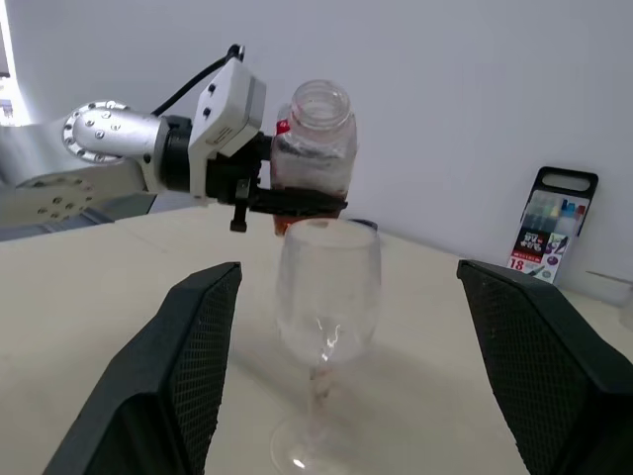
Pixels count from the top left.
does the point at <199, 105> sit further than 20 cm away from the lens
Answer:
Yep.
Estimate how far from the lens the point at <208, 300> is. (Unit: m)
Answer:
0.076
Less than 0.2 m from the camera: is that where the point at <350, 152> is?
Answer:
Nope.
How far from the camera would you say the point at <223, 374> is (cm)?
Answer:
8.5
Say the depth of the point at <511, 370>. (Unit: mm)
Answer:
76
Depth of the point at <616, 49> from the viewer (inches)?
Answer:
20.0
